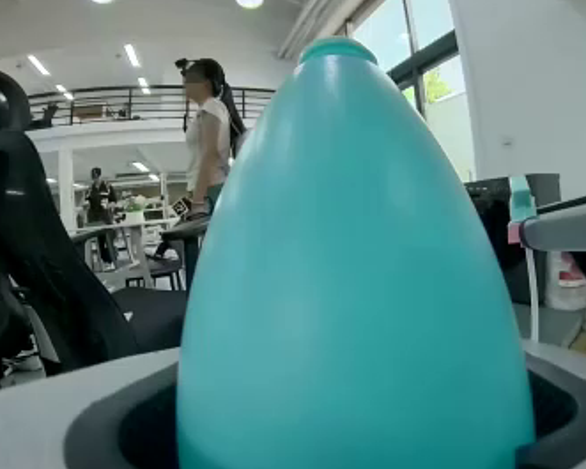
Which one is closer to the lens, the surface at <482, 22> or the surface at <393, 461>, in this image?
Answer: the surface at <393, 461>
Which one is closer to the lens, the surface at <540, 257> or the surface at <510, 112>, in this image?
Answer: the surface at <540, 257>
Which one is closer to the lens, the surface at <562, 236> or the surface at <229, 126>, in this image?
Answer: the surface at <562, 236>
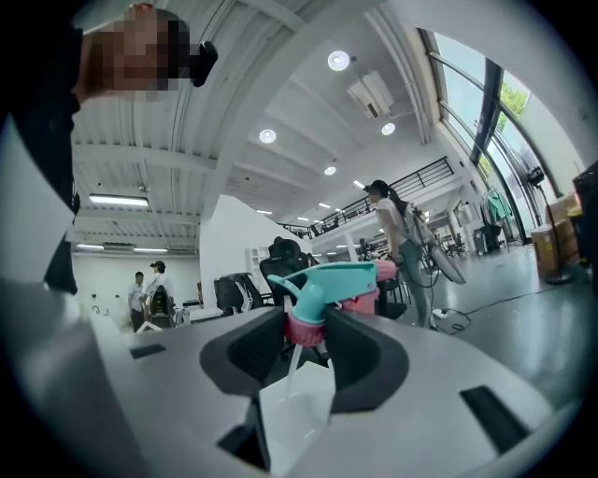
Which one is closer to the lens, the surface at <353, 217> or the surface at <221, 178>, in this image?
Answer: the surface at <221, 178>
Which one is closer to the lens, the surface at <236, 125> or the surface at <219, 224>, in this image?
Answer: the surface at <236, 125>
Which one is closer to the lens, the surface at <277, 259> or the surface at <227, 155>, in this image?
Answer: the surface at <277, 259>
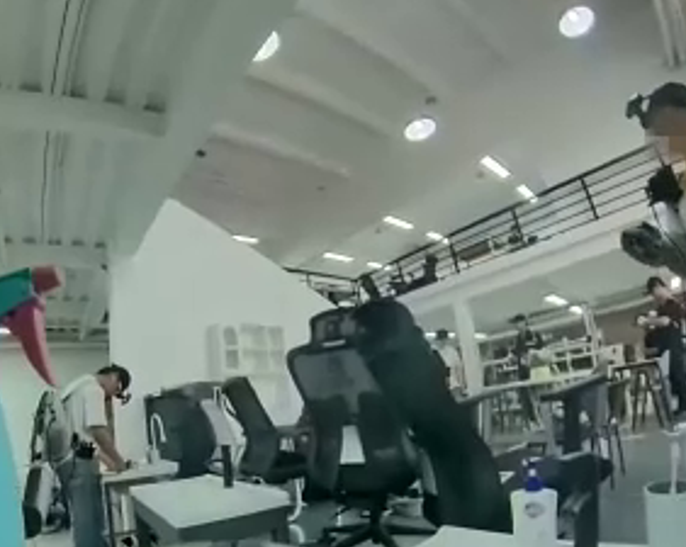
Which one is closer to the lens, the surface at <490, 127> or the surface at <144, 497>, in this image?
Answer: the surface at <144, 497>
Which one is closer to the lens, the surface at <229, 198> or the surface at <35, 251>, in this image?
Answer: the surface at <35, 251>
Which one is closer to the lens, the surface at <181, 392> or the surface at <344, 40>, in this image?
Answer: the surface at <181, 392>
